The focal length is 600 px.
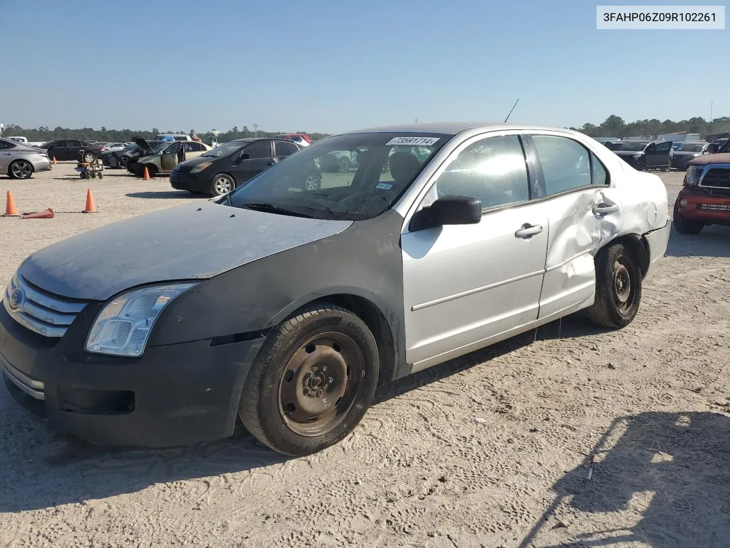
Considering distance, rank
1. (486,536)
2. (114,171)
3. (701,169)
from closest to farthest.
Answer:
(486,536) → (701,169) → (114,171)

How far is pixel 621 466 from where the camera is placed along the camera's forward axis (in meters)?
2.95

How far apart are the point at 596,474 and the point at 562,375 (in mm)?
1266

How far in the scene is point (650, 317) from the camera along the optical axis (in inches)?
210

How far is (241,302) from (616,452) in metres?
2.03

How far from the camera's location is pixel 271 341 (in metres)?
2.77

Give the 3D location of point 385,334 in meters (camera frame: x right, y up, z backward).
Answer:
(0.11, -0.33, -3.26)

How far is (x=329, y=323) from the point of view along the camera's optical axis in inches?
117

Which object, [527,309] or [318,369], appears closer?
[318,369]

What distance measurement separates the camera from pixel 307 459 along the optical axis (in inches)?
119

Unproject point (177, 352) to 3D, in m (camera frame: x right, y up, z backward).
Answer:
(-0.81, -0.34, -2.59)

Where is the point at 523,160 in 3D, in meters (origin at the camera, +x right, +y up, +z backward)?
(1.08, 0.77, -4.11)

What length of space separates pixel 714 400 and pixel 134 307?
11.1 feet

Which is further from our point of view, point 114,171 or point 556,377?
point 114,171

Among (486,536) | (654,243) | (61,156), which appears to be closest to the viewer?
(486,536)

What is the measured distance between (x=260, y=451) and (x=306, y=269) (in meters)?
0.98

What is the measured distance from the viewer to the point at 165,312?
2.61 metres

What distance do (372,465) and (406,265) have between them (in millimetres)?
1049

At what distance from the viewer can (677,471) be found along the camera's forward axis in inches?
114

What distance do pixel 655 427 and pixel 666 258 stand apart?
521 centimetres

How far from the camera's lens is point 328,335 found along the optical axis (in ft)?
9.84

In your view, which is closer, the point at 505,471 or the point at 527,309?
the point at 505,471

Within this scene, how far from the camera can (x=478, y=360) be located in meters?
4.34
